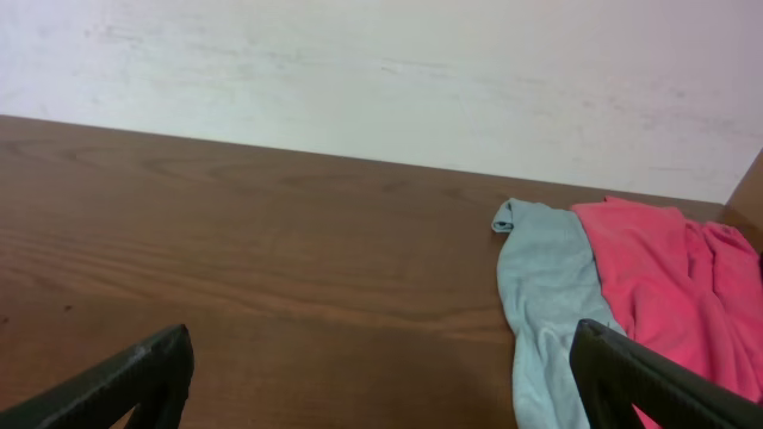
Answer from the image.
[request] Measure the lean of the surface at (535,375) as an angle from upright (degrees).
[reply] 73°
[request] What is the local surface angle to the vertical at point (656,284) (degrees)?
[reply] 86°
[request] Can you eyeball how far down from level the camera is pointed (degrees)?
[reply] 31°
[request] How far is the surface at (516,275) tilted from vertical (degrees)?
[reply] 83°
